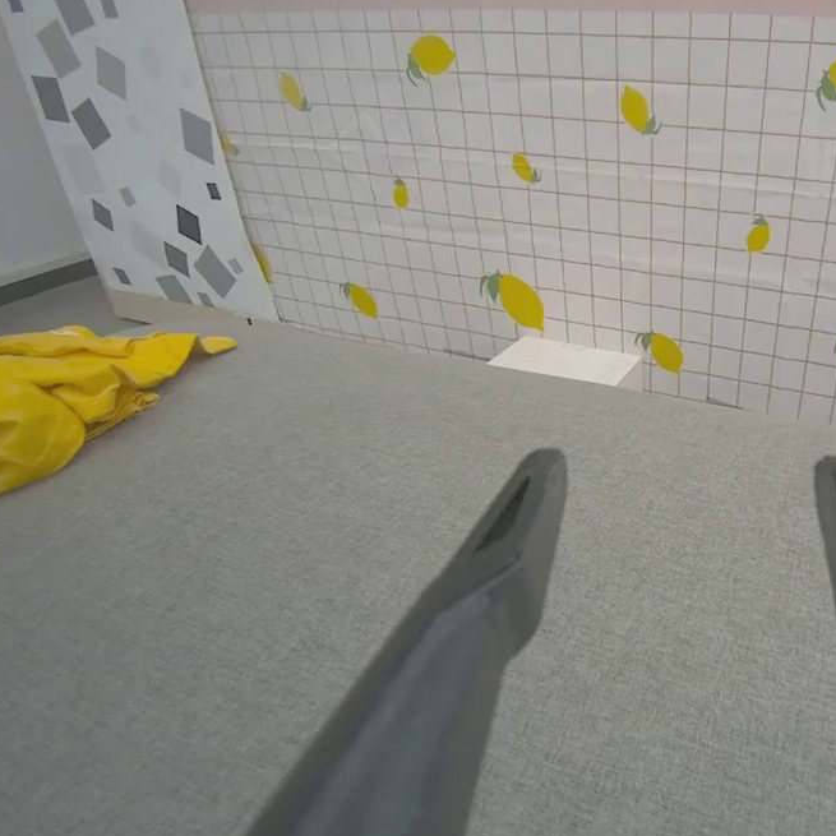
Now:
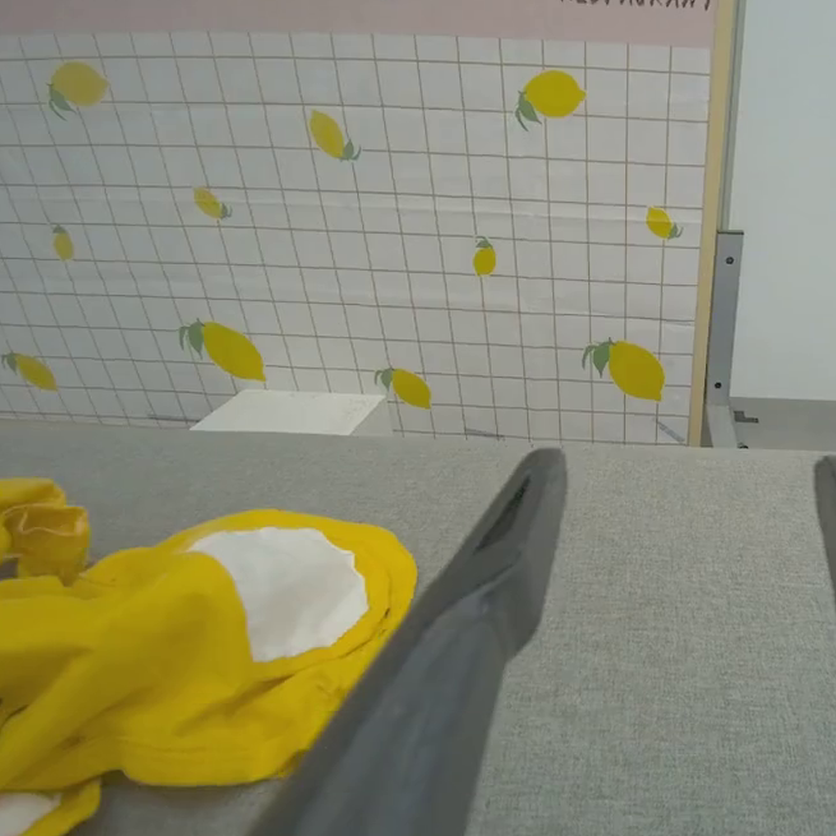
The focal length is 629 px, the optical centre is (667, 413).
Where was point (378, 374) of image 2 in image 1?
[639, 336]
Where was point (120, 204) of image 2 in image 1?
[450, 164]
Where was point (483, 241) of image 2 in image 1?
[759, 219]
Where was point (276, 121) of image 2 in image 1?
[590, 95]
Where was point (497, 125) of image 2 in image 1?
[795, 104]
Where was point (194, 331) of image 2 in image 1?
[493, 280]
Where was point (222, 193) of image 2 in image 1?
[535, 159]
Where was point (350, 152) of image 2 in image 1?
[652, 127]
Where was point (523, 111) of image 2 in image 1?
[825, 91]
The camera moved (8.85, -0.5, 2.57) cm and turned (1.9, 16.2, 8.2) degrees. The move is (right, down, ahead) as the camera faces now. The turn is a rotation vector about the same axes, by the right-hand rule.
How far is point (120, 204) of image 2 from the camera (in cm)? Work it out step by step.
In image 1: (450, 164)
Lens distortion: too large to triangulate
Estimated depth ≈ 79.0 cm
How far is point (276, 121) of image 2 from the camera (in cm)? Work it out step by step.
In image 1: (590, 95)
Lens distortion: too large to triangulate
Estimated depth ≈ 74.5 cm
